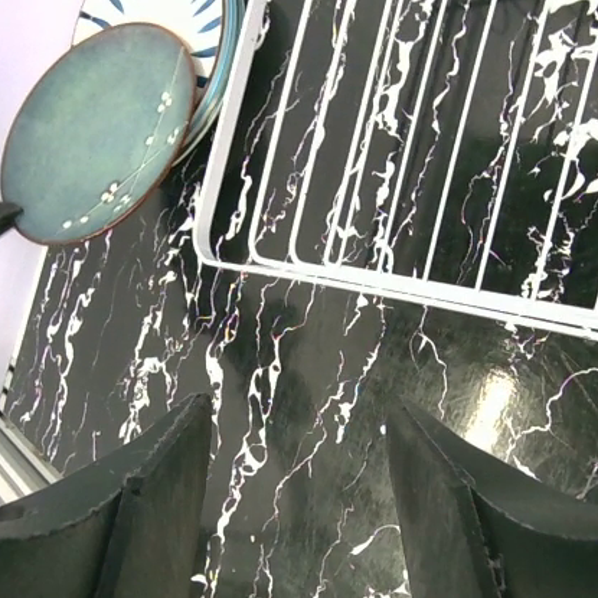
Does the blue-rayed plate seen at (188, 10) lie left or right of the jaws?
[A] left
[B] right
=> A
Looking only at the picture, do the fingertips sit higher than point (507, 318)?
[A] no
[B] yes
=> A
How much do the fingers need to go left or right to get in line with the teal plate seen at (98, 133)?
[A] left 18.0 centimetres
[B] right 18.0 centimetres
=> A
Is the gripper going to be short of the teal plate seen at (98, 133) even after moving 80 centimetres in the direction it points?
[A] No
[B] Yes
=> A
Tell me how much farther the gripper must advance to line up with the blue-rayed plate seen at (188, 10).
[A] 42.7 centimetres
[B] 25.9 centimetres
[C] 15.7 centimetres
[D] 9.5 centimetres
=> A
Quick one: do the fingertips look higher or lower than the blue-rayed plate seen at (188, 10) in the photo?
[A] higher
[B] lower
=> B
